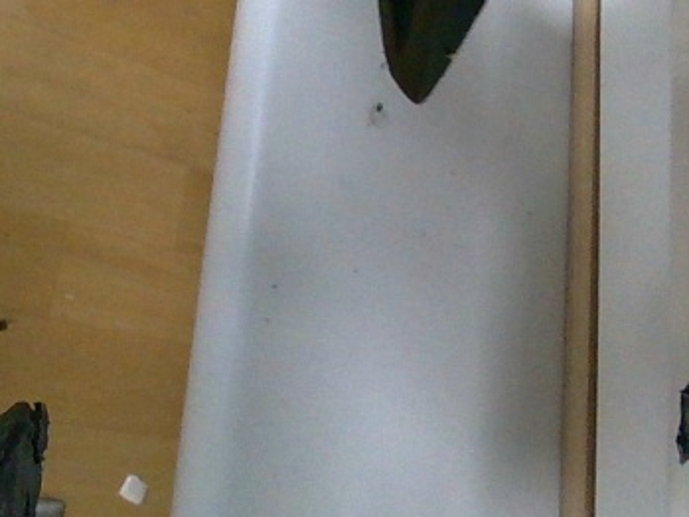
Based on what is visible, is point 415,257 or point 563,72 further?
point 563,72

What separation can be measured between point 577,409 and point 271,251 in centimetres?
15.0

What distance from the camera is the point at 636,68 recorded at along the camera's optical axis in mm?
340

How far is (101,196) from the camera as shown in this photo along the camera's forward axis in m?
0.960

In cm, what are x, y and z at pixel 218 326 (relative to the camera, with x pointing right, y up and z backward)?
(-4.1, -2.2, -25.3)

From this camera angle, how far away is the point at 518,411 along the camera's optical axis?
12.67 inches

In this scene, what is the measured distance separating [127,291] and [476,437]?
2.394 feet

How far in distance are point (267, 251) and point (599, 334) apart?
0.485 feet

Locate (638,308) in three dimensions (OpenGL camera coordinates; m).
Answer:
(0.113, -0.019, -0.317)

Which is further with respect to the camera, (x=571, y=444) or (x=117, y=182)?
(x=117, y=182)

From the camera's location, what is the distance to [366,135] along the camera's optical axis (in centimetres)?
29.6

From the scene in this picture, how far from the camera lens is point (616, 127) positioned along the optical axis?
0.343 meters

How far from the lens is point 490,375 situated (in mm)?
316

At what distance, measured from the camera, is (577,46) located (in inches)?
14.63

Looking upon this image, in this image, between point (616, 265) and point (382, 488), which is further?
point (616, 265)

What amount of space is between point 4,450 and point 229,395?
16.6 cm

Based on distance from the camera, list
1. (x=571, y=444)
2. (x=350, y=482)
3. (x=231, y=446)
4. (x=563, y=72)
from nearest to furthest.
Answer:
(x=231, y=446), (x=350, y=482), (x=571, y=444), (x=563, y=72)

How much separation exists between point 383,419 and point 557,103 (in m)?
0.171

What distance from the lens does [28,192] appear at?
917 millimetres

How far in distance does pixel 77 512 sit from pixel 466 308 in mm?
745

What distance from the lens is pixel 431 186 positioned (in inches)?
12.25

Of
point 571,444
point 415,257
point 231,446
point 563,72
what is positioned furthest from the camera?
point 563,72

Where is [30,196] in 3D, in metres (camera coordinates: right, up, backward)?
(-0.379, 0.075, -0.918)
